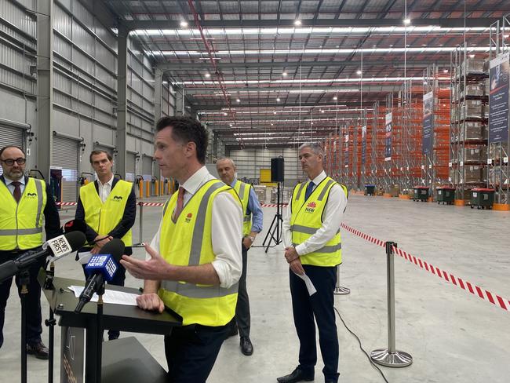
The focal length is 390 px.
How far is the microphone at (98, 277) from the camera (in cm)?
131.5
